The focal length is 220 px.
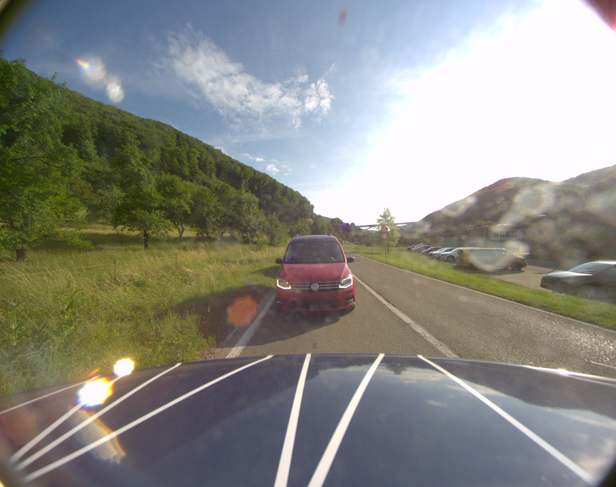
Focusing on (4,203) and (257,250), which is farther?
(257,250)

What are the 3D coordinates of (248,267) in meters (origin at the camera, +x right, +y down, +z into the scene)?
(-3.61, 1.31, 12.91)

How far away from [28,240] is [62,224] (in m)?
1.71

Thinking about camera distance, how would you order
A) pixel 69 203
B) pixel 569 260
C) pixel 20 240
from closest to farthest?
pixel 20 240, pixel 69 203, pixel 569 260

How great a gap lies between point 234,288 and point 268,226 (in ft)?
83.8

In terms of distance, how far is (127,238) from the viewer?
74.9ft

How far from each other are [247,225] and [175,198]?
7.26 meters

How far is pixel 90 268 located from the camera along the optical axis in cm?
1163

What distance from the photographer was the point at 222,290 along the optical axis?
25.2 ft

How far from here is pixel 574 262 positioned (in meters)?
21.1

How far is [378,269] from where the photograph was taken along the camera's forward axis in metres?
12.9

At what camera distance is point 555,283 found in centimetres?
1022

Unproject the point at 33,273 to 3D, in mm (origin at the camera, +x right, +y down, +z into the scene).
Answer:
(-6785, 677, 5314)

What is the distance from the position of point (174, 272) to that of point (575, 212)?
38.6 m

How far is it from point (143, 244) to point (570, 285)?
97.6ft

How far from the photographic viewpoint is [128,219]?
18.5 metres

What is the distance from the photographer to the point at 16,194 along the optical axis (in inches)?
319

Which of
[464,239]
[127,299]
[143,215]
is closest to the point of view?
[127,299]

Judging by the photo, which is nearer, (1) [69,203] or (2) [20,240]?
(2) [20,240]

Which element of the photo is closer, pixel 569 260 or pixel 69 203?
pixel 69 203

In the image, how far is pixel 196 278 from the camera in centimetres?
973

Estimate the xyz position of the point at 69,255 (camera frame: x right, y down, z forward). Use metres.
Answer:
(-15.94, 0.64, 14.41)

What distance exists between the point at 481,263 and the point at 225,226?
27.6 metres
